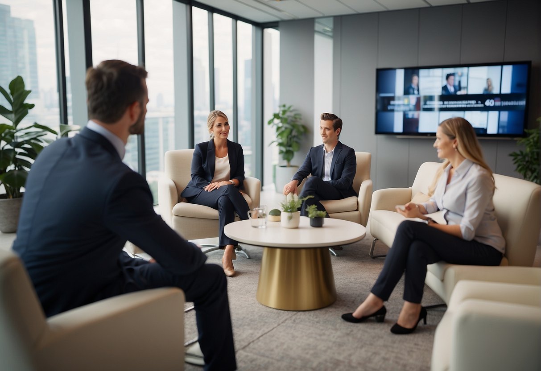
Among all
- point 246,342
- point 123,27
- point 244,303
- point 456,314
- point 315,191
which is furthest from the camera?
point 123,27

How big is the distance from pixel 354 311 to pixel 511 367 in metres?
1.34

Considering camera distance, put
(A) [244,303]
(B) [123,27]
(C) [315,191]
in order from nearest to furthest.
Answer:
(A) [244,303] → (C) [315,191] → (B) [123,27]

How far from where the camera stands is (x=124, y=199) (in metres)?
1.53

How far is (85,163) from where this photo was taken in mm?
1557

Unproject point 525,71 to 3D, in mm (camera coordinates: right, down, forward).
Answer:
(2973, -1331, 5547)

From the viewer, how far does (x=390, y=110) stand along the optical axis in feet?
21.1

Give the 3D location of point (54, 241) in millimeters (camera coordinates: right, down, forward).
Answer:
(-692, 178, 1521)

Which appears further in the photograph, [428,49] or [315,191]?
[428,49]

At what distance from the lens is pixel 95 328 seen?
143cm

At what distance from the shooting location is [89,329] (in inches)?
55.7

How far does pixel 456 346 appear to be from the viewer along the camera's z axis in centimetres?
153

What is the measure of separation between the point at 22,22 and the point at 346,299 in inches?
148

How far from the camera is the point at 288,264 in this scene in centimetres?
284

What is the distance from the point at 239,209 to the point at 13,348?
8.42ft

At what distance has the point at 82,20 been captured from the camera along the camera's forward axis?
4707 millimetres

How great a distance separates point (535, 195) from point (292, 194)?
6.82 ft

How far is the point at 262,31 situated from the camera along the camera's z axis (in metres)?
7.48

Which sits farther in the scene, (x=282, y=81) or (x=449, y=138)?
(x=282, y=81)

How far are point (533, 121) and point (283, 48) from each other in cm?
358

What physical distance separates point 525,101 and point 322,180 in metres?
3.04

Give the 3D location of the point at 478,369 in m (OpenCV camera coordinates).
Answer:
(0.66, 0.59, 1.51)

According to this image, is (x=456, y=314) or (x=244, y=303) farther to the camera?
(x=244, y=303)
